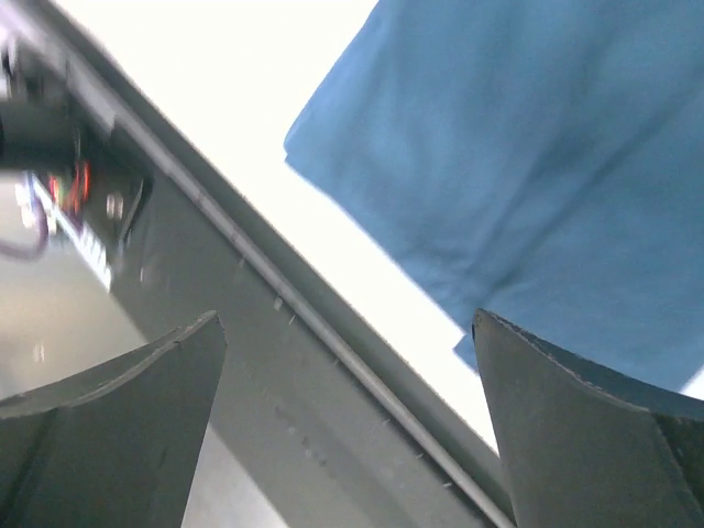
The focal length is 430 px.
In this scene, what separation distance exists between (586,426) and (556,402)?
1.2 centimetres

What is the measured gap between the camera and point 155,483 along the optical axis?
0.099 metres

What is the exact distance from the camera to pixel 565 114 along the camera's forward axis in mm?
181

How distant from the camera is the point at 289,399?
28.4 cm

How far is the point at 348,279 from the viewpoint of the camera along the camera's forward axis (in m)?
0.257

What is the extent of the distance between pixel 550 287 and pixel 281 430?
0.635 feet

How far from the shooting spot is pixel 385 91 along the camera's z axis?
0.220 m

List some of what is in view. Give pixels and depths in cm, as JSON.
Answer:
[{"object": "black rail", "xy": [275, 417], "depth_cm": 29.0}]

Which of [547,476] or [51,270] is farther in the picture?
[51,270]

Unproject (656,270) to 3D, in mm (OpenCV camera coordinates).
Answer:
(122, 3, 172)

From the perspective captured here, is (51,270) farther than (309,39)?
Yes

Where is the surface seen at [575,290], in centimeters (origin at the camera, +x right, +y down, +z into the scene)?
(9.9, 1.2, 18.9)

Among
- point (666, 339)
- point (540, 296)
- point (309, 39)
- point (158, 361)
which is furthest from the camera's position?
point (309, 39)

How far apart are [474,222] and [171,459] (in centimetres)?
15.6

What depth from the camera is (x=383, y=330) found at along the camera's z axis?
252 millimetres

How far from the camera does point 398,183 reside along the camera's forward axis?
8.72 inches

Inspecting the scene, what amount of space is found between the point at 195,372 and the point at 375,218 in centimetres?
13.3

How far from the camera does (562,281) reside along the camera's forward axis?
0.192 meters
